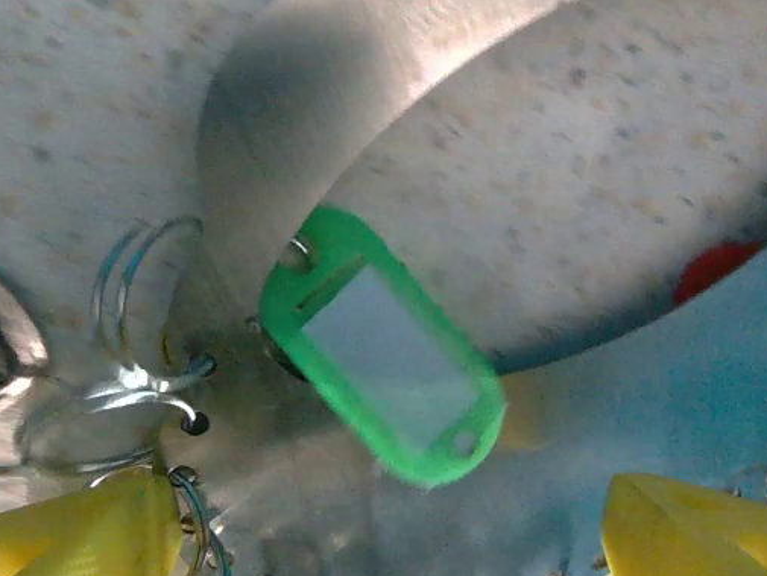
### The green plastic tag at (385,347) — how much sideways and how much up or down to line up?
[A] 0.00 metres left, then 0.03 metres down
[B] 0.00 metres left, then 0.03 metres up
B

